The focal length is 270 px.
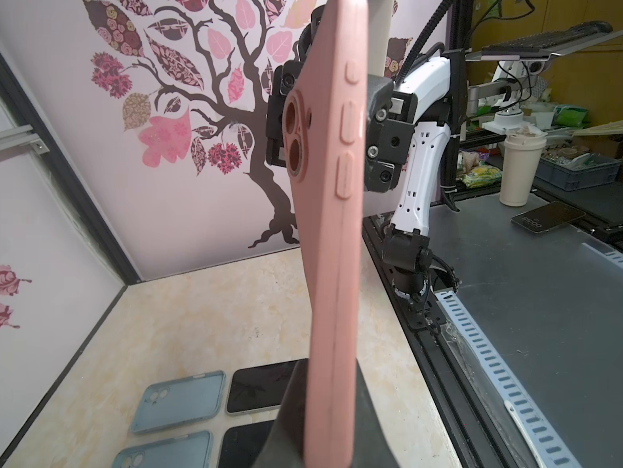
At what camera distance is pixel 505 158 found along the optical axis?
73.8 centimetres

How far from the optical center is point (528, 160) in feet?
2.249

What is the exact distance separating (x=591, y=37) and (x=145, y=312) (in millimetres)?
1226

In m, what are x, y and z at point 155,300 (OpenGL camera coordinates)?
(-0.425, -0.170, -0.749)

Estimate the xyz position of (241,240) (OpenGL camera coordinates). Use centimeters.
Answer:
(-22.3, -1.8, -86.4)

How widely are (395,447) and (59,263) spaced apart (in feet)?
2.730

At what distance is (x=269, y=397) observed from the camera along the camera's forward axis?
0.460m

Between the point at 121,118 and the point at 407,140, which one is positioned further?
the point at 121,118

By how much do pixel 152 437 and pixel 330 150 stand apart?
0.574m

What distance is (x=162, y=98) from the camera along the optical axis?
2.174ft

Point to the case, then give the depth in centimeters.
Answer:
[332,243], 6.4 centimeters

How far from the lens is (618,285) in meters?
0.495

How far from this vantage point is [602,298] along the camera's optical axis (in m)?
0.480

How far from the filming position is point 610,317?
449 millimetres

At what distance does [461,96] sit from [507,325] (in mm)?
392

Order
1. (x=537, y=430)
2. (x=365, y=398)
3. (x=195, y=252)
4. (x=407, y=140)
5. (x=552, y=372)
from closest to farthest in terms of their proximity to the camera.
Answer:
(x=365, y=398), (x=407, y=140), (x=537, y=430), (x=552, y=372), (x=195, y=252)

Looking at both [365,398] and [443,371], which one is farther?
[443,371]

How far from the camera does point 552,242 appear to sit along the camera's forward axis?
61.8 cm
